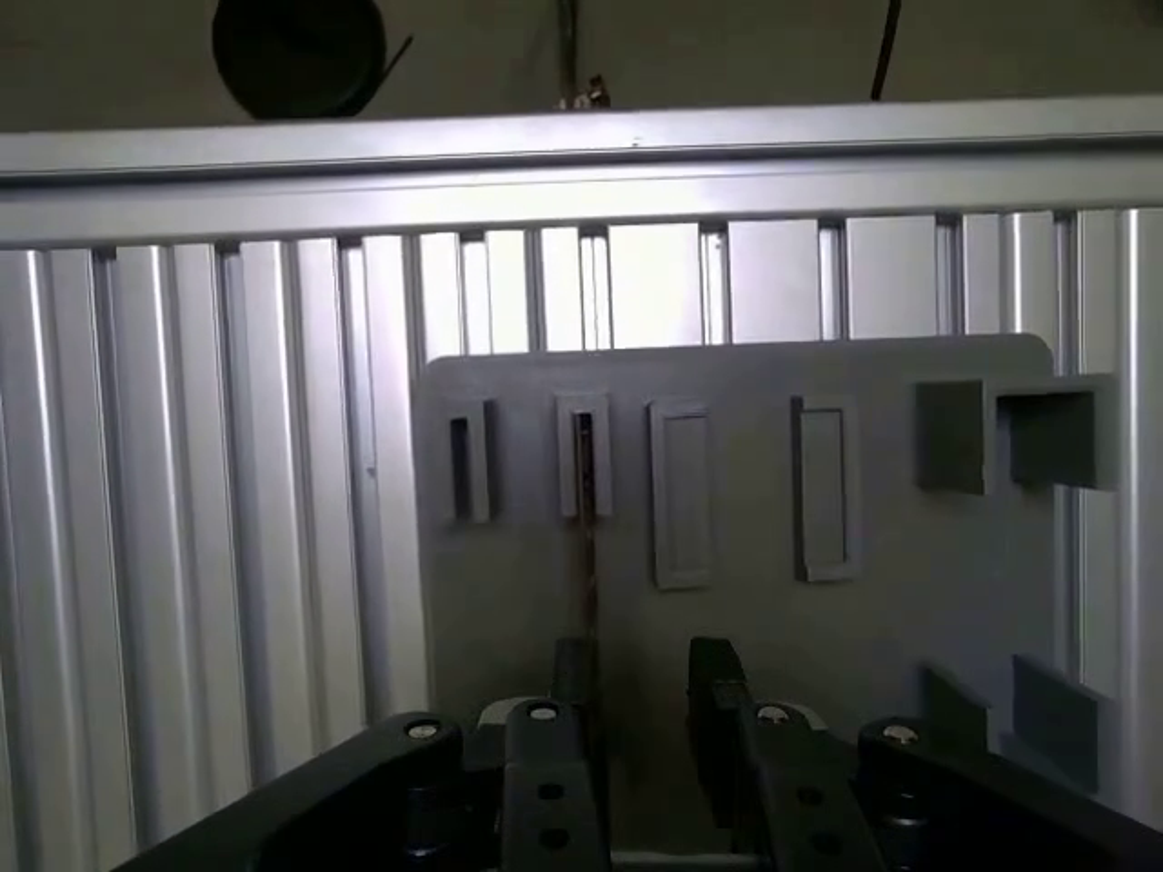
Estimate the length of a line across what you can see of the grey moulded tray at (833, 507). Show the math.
True span ≈ 20.7 cm
Opposite edges: (426, 609), (1055, 582)
Span in pixels = sqrt((1055 - 426)^2 + (609 - 582)^2) = 630 px
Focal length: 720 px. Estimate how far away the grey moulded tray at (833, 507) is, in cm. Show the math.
Distance from the camera = focal length * true span / span in pixels = 720 * 20.7 / 630 = 23.7 cm
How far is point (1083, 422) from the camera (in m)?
0.20
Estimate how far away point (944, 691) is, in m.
0.22
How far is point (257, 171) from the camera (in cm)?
23.2
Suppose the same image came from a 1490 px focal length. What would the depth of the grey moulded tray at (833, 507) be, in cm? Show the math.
Distance from the camera = focal length * true span / span in pixels = 1490 * 20.7 / 630 = 49.0 cm
